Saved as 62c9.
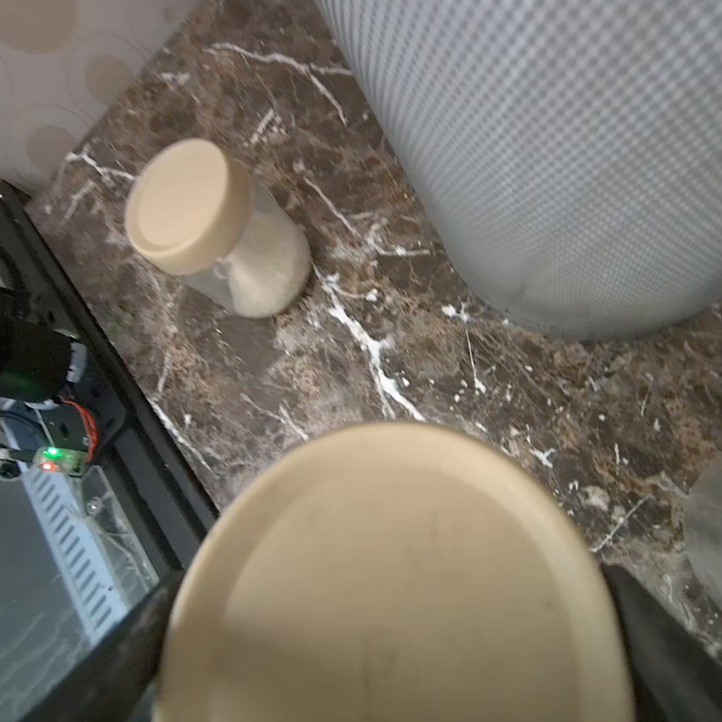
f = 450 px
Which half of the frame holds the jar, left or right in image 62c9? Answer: Left
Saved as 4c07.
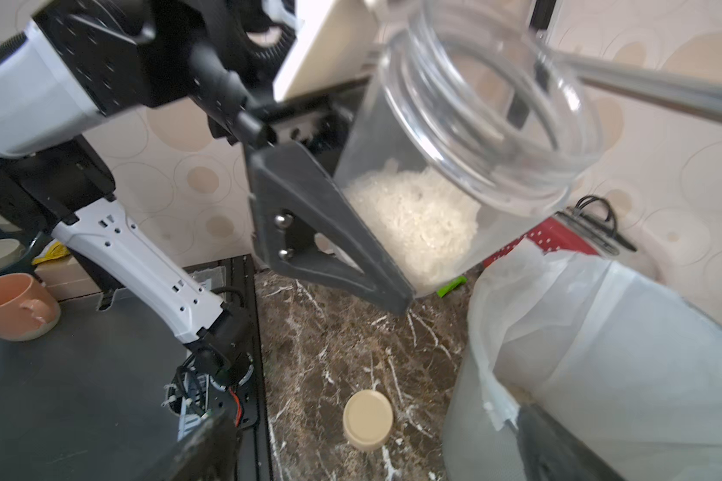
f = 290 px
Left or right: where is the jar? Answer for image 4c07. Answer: Right
